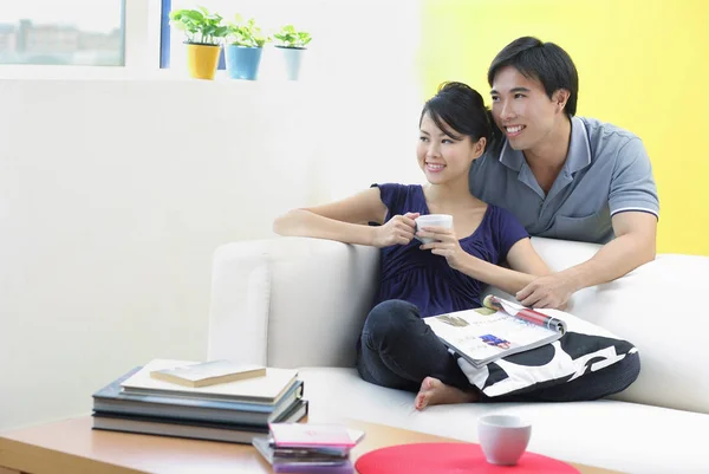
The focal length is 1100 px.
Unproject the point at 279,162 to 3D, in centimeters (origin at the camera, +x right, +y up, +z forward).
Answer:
(-26, 26, 383)

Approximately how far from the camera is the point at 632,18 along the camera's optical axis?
373 cm

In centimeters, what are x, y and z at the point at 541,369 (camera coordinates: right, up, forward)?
(38, -27, 225)

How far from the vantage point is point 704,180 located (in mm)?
3656

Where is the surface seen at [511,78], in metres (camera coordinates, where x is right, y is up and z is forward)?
(0.40, 0.40, 2.80)

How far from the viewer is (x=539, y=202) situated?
9.44ft

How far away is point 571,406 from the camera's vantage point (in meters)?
2.28

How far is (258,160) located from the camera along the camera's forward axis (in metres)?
3.72

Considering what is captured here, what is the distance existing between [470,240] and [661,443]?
31.3 inches

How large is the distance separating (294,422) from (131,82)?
167 cm

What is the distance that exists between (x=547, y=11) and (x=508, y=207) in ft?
4.10

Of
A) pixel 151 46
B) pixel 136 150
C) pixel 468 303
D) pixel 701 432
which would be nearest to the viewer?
pixel 701 432

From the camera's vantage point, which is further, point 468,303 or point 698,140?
point 698,140

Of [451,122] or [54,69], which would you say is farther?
[54,69]

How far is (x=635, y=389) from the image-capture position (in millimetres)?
2438

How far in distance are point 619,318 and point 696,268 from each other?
9.2 inches

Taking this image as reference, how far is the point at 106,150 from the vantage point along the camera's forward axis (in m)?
3.13

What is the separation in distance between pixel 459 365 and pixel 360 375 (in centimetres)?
26

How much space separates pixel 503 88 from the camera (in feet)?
9.25

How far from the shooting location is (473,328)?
7.73ft

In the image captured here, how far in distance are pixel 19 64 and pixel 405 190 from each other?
1.29m

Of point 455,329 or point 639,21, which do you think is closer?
point 455,329

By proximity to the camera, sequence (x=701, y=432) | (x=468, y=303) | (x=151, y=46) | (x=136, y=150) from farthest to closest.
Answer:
(x=151, y=46) > (x=136, y=150) > (x=468, y=303) > (x=701, y=432)
